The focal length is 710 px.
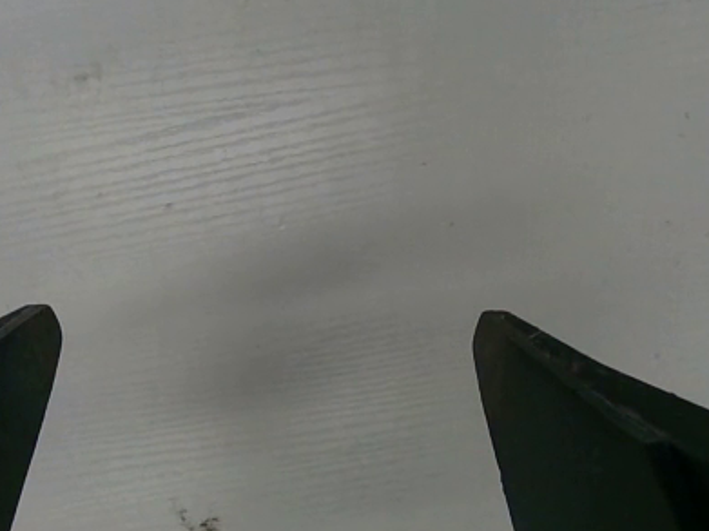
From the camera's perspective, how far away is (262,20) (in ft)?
0.892

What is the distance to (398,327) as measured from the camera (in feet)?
0.942

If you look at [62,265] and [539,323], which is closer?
[62,265]

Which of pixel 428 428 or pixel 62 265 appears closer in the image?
pixel 62 265

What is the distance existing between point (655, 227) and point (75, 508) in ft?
0.853

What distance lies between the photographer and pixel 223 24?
10.64 inches

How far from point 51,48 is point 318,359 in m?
0.161

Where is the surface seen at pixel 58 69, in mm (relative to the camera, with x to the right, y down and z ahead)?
(-115, -76, 264)

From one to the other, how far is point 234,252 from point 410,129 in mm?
85

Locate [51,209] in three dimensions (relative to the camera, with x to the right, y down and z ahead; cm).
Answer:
(-11.9, -2.2, 26.8)

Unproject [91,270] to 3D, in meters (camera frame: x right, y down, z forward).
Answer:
(-0.104, 0.002, 0.272)

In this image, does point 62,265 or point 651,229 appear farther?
point 651,229

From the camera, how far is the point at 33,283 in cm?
27.0

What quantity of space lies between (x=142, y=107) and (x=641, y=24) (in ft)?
0.659

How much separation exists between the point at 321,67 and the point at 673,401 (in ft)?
0.684

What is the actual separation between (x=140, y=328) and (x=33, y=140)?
0.085 metres

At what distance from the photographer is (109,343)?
275 mm

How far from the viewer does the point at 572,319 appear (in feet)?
0.968

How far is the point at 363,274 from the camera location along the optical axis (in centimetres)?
28.4

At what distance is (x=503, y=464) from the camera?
13.6 centimetres

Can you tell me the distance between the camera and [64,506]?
0.278 metres
